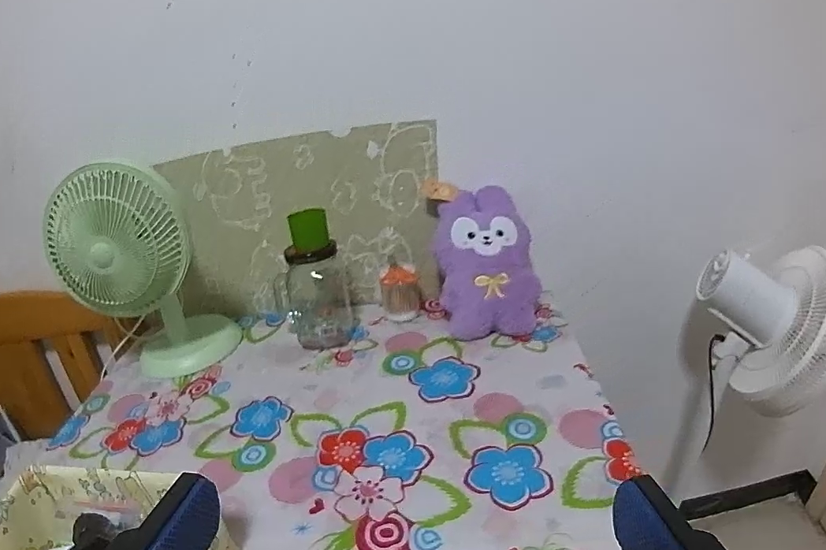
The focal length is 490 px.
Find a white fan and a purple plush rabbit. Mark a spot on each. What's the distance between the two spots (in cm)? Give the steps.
White fan: at (793, 318), depth ≈ 57.5 cm
Purple plush rabbit: at (481, 240), depth ≈ 64.6 cm
Difference across the image ≈ 49.7 cm
Depth difference = 64.6 − 57.5 = 7.1 cm
Total distance = √(difference across the image² + depth difference²) = √(49.7² + 7.1²) = 50.2 cm
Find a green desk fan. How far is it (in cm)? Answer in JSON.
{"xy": [113, 229], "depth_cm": 49.4}
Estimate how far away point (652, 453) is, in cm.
97.0
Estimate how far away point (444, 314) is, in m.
0.735
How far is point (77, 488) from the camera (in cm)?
33.4
